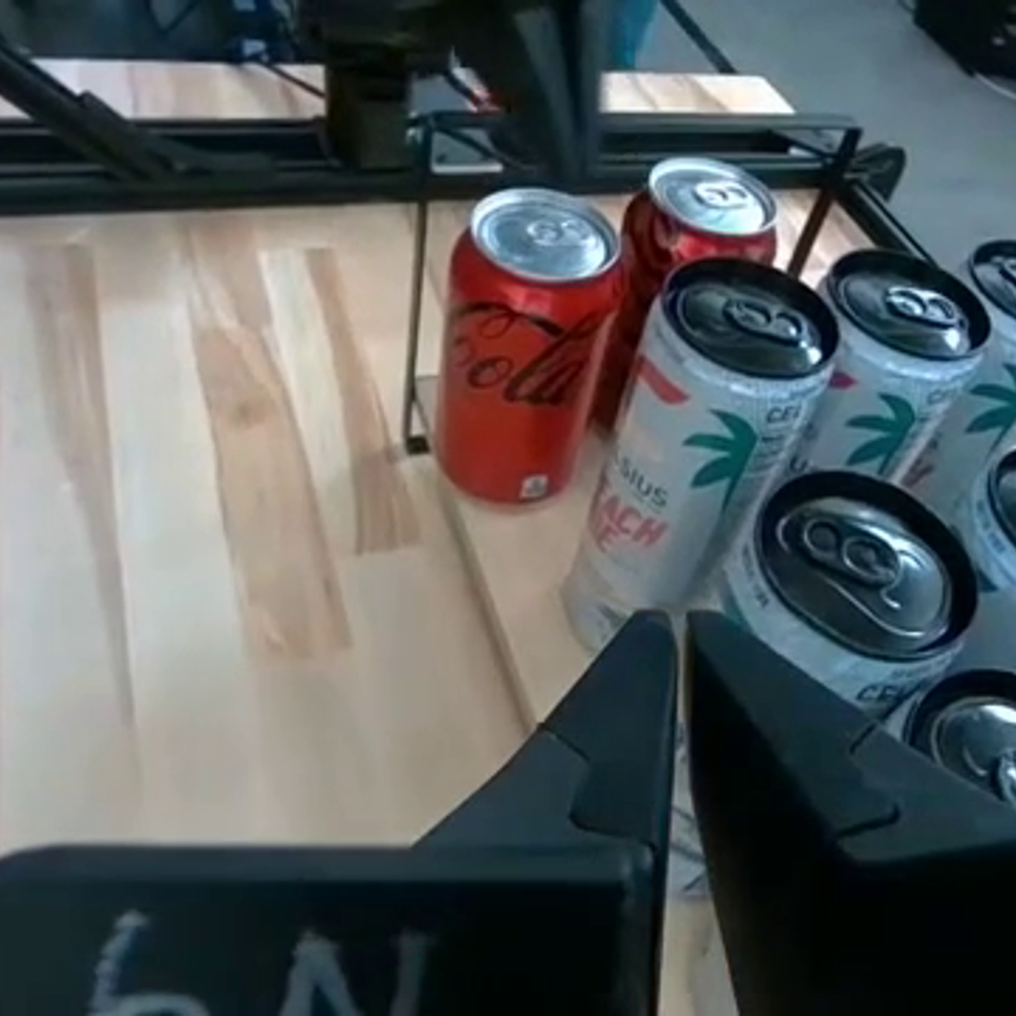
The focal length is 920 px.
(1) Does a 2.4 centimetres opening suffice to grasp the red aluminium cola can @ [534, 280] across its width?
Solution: No.
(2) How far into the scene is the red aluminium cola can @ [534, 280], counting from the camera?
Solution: It's 31.8 centimetres away.
